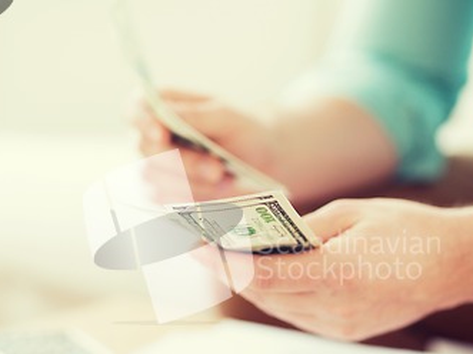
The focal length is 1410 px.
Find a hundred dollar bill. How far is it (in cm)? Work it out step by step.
Position in the image: (249, 223)
Endpoints: (167, 207), (317, 237)
Apparent size = sqrt((317 - 167)^2 + (237 - 207)^2) = 153 px
Real size ≈ 9.0 cm
Depth = focal length * real size / apparent size = 1410 * 9.0 / 153 = 82.9 cm
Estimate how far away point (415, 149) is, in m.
1.29
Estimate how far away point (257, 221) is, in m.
0.82
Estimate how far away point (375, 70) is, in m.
1.32
